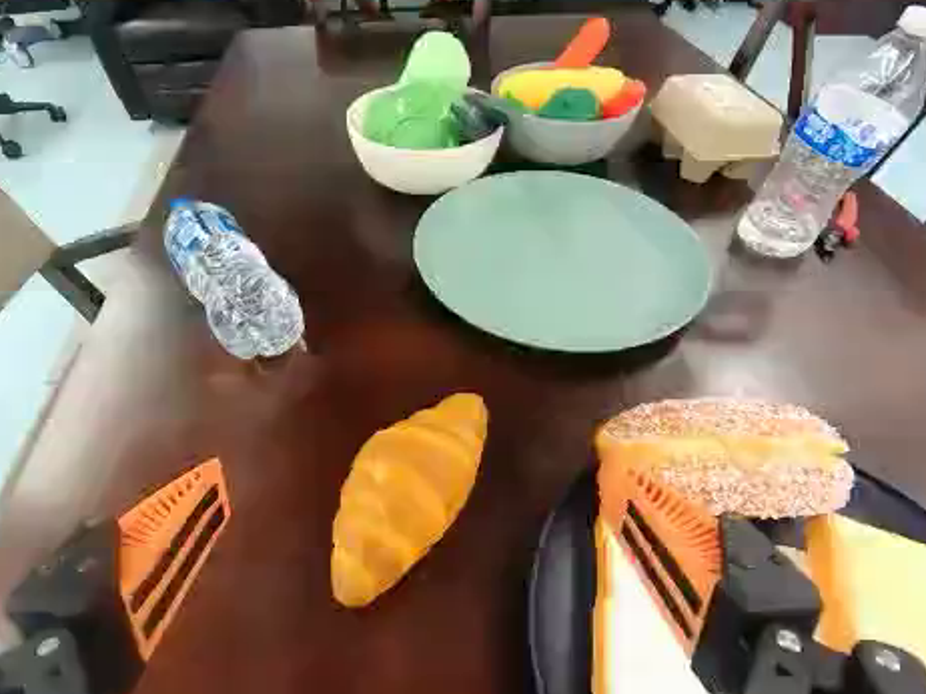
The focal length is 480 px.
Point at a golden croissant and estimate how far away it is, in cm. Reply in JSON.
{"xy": [407, 502], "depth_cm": 24.4}
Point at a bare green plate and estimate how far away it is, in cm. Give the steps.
Pixel: (564, 261)
Endpoints: (415, 262), (710, 262)
Span in the image = 710 - 415 = 295 px
Actual span: about 25.1 cm
Distance = focal length * actual span / span in the image = 480 * 25.1 / 295 = 40.8 cm
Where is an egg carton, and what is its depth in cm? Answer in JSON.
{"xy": [716, 123], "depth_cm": 47.9}
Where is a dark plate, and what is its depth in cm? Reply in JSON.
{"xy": [560, 676], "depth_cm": 22.1}
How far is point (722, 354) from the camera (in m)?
0.359
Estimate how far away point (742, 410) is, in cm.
24.6
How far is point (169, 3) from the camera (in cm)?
209.9
